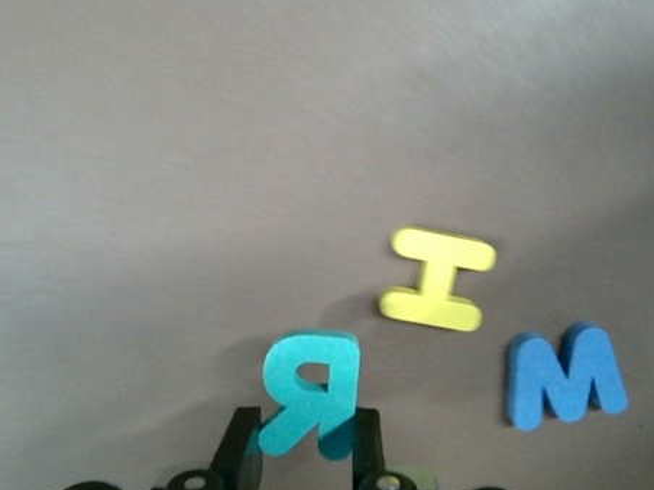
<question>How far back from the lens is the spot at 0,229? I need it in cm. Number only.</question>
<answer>18.2</answer>
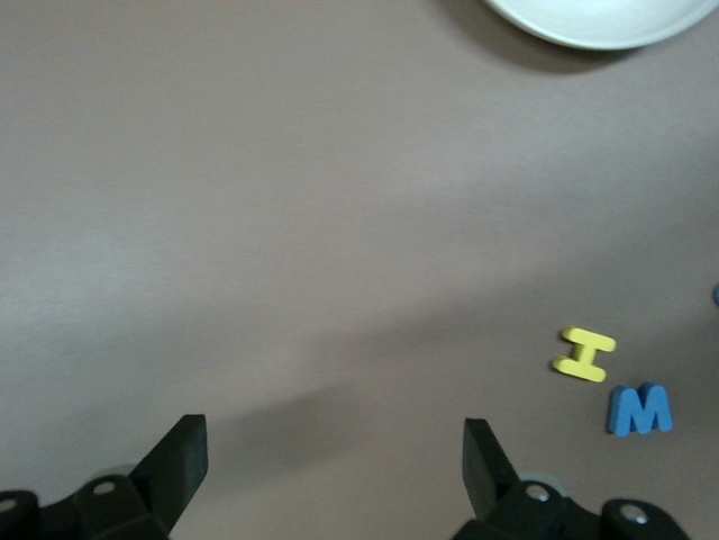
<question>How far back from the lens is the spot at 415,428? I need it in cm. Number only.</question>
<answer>27.5</answer>
